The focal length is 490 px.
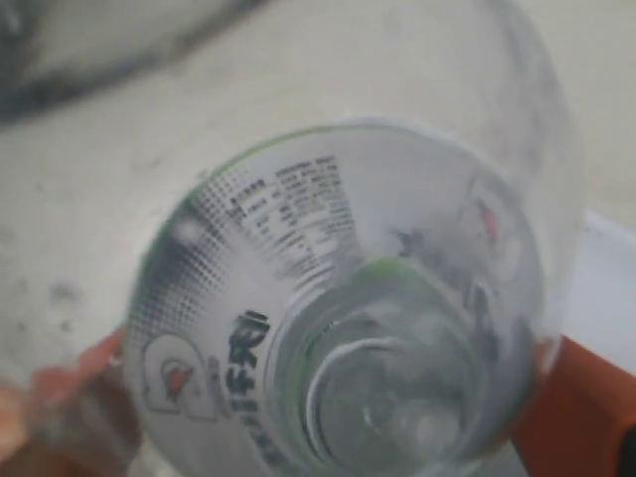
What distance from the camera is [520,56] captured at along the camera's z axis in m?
0.270

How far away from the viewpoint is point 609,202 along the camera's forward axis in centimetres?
21.3

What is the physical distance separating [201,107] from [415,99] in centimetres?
13.3

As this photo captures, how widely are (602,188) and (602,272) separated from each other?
0.040 m

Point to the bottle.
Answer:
(338,298)

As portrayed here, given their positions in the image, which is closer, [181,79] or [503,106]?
[503,106]

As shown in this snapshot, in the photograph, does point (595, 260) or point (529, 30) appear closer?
point (595, 260)

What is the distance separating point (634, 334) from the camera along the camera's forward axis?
0.188m

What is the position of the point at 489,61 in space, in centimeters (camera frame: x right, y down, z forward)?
(9.6, -8.8, 27.4)

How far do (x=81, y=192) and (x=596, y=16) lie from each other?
1.013ft

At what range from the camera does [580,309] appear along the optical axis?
0.647ft

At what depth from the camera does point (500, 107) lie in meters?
0.261

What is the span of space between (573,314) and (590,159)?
7.7 centimetres

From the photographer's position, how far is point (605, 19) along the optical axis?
10.49 inches

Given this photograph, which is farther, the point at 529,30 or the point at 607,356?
the point at 529,30

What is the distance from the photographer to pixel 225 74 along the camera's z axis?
0.317m

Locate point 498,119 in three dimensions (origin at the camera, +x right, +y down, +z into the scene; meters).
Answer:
(0.095, -0.053, 0.259)

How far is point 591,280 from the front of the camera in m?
0.201
